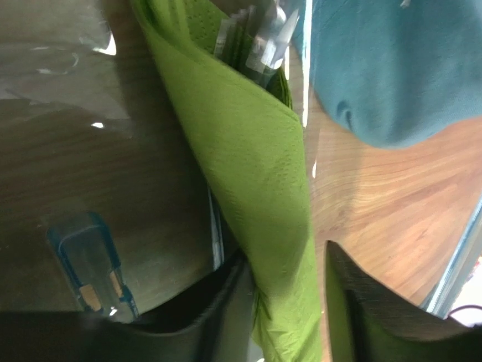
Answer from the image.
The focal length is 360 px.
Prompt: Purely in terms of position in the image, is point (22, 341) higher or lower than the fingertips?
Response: lower

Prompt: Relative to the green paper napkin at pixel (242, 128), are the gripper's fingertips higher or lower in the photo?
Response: lower

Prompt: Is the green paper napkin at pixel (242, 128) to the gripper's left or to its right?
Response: left

